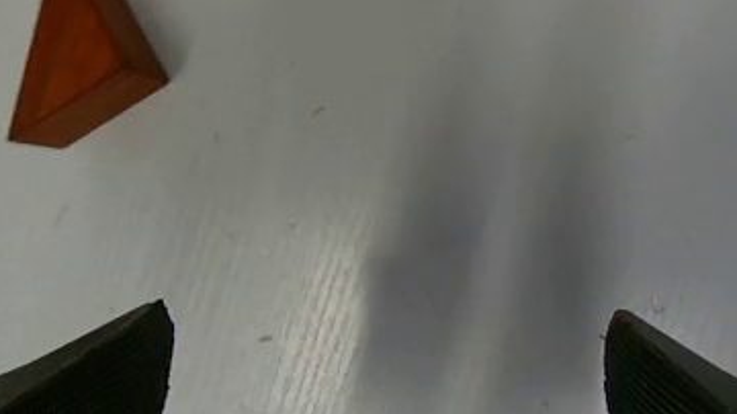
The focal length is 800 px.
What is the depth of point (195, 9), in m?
0.248
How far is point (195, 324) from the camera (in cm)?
25.0
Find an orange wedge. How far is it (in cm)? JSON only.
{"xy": [78, 54], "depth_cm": 22.3}
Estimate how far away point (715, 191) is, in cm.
23.0
